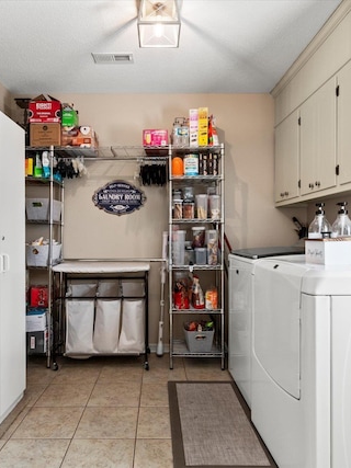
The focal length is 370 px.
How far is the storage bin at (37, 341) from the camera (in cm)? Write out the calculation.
Edges: (37, 331), (37, 355)
Actual size: about 21.1 cm
Size in pixels = 355 - 331 = 24 px
Distance from the camera = focal length * actual size / size in pixels = 370 * 21.1 / 24 = 325.3 cm
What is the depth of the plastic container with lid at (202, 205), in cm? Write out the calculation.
Edges: (201, 193), (201, 219)
Actual size: about 23.1 cm
Size in pixels = 219 - 193 = 26 px
Distance from the camera = focal length * actual size / size in pixels = 370 * 23.1 / 26 = 328.7 cm
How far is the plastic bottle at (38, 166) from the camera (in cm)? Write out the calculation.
Edges: (37, 152), (37, 177)
Actual size: about 22.4 cm
Size in pixels = 177 - 152 = 25 px
Distance from the camera = focal length * actual size / size in pixels = 370 * 22.4 / 25 = 331.5 cm
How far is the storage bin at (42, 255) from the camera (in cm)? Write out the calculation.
Edges: (25, 257), (61, 253)
Actual size: about 32.1 cm
Size in pixels = sqrt((61 - 25)^2 + (257 - 253)^2) = 36 px
Distance from the camera = focal length * actual size / size in pixels = 370 * 32.1 / 36 = 329.9 cm
